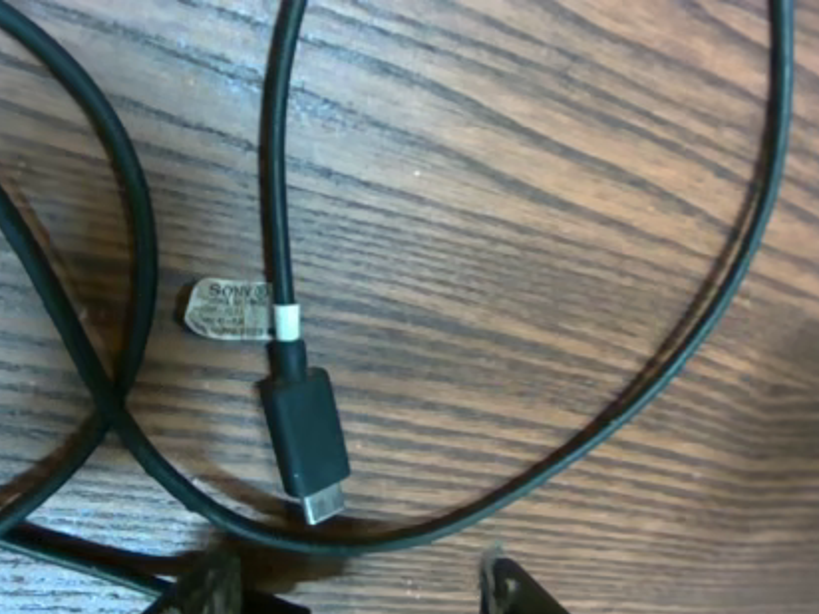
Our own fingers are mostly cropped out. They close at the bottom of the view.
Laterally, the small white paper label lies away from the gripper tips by 22 mm to the left.
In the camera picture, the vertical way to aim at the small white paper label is up.
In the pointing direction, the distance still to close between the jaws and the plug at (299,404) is 27 mm.
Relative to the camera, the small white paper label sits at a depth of 107 mm.
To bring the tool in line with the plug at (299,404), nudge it left.
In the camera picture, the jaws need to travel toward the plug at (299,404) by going up.
